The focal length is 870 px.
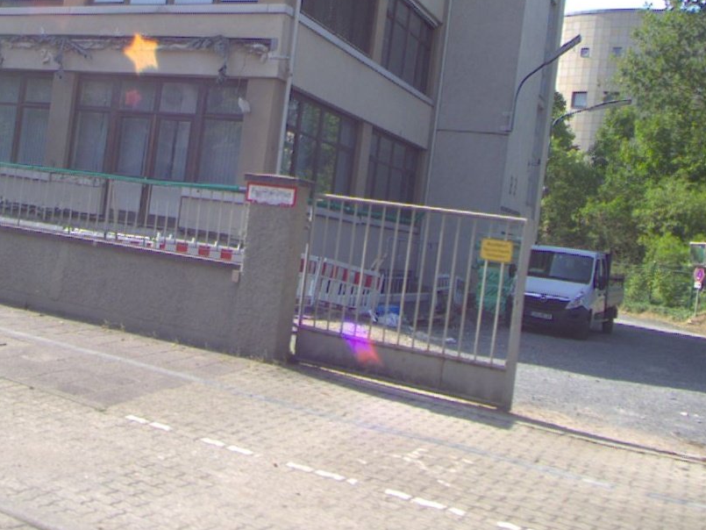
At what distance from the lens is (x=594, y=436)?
844 centimetres

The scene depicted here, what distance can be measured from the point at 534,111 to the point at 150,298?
25.5 m

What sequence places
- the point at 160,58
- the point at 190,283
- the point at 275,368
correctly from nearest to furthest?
the point at 275,368 < the point at 190,283 < the point at 160,58

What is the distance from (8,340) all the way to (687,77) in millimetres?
30688

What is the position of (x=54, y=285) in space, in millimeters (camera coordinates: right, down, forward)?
(-3675, 257, 10294)

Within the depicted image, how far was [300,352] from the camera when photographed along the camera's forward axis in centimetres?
952

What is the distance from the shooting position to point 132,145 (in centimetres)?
2126

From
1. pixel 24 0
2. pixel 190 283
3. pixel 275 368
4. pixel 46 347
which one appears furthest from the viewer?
pixel 24 0

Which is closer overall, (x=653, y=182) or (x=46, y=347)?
(x=46, y=347)

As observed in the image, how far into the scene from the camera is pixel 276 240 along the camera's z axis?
913 cm

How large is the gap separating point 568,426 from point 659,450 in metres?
0.85

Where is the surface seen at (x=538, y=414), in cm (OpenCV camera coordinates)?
(180, 142, 915)

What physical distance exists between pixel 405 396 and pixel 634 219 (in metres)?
38.1

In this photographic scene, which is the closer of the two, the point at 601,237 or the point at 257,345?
the point at 257,345

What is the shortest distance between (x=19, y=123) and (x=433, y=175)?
1421 centimetres

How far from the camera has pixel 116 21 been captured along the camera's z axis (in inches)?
823

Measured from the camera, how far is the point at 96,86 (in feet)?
71.0

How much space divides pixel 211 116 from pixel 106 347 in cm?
1213

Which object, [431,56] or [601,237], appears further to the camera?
[601,237]

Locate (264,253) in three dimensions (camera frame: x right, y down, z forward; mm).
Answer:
(-958, -124, 9198)

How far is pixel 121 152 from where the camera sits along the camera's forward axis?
21387 mm

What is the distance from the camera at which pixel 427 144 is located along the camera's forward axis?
30.2 metres

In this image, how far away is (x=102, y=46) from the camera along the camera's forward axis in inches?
828
